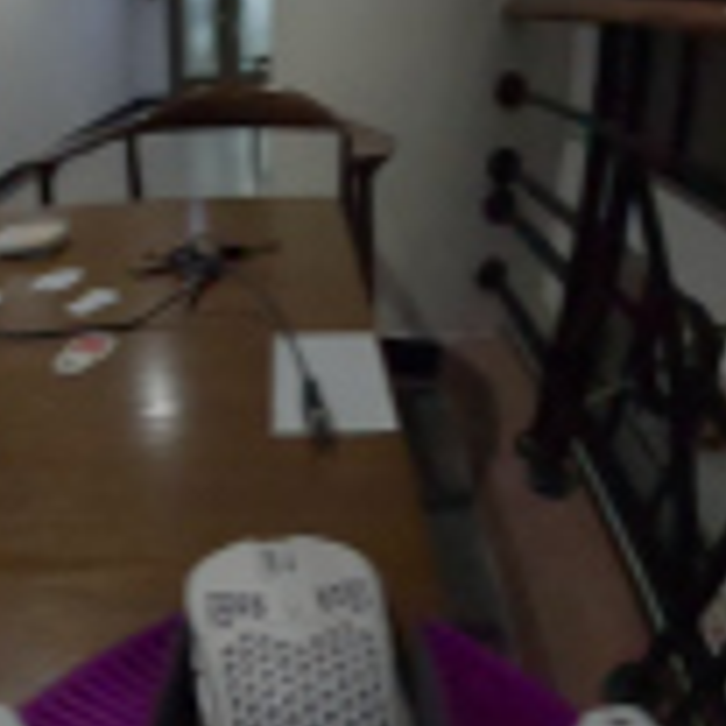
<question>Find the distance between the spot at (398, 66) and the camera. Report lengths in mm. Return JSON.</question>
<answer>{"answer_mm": 1318}</answer>
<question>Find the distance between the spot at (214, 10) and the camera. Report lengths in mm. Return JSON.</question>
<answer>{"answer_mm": 5878}</answer>
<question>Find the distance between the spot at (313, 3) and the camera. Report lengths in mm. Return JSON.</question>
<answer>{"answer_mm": 1345}</answer>
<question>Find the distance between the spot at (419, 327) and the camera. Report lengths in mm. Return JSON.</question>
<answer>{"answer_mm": 1646}</answer>
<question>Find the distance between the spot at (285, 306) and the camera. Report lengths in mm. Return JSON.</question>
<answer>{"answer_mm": 419}</answer>
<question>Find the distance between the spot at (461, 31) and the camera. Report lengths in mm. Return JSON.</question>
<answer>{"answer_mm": 1253}</answer>
